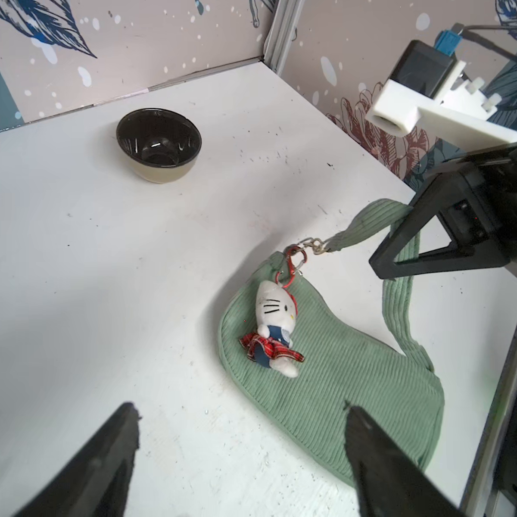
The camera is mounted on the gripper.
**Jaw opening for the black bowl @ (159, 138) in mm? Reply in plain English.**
I'd put it at 101 mm.

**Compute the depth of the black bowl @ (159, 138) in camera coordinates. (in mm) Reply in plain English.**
I'd estimate 434 mm.

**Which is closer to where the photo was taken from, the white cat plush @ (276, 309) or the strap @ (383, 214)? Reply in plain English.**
The strap, it seems.

